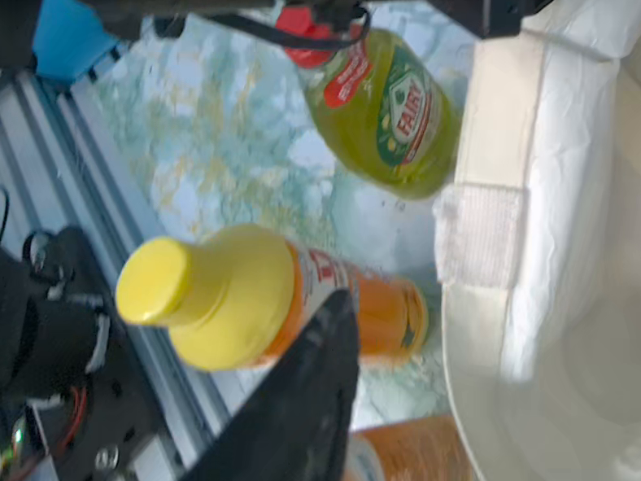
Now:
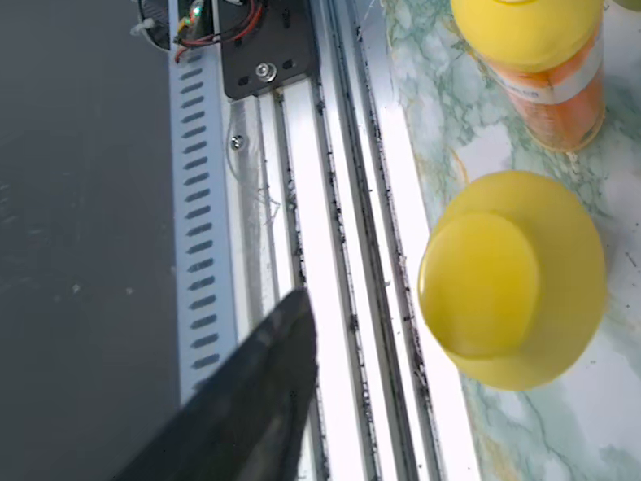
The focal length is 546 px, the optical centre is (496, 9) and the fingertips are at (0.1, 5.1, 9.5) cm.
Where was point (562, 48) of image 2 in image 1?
[264, 330]
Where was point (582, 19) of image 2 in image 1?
[269, 298]
